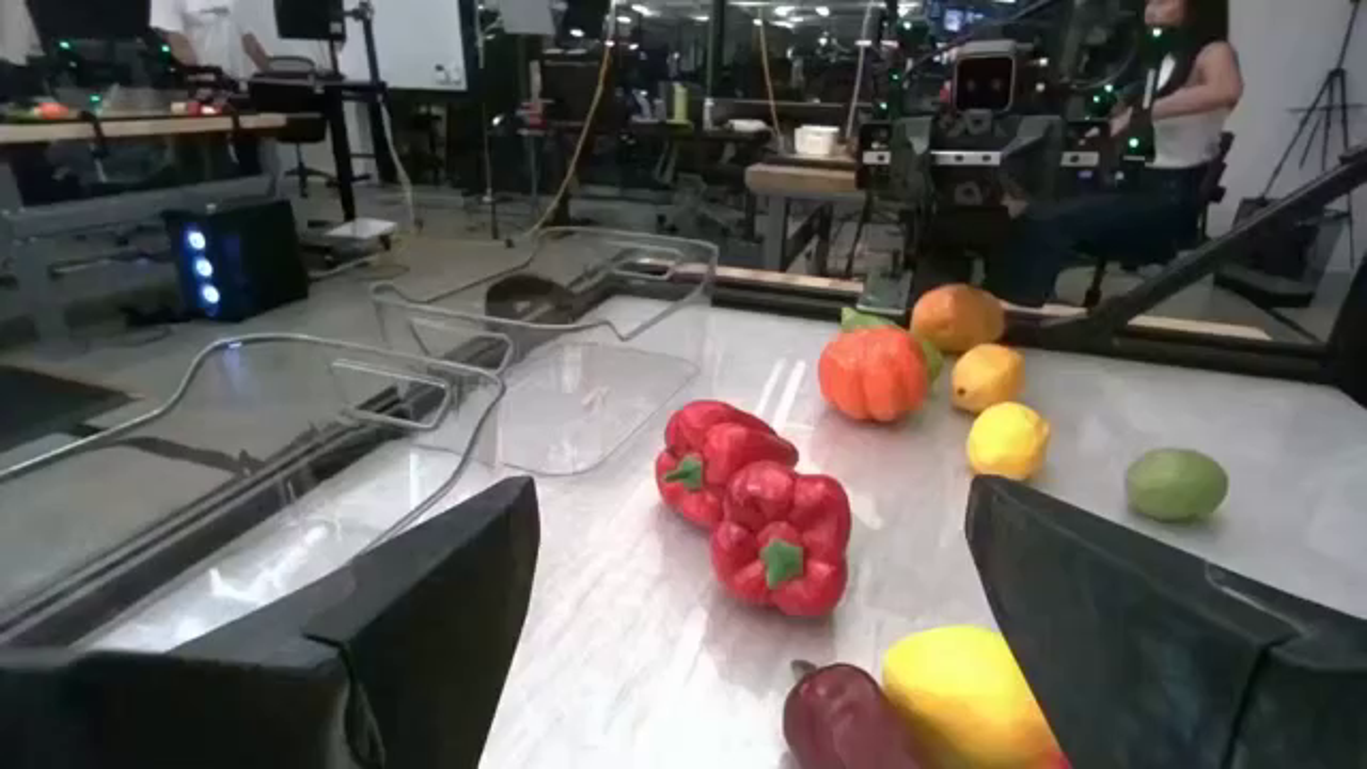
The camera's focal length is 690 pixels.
In this wrist-camera shot, is the red pepper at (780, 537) to the right or the left of the yellow lemon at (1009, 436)?
=> left
Given a maximum jaw aperture of 4 centimetres, is the red pepper too wide to be grasped between the jaws? Answer yes or no.
=> yes
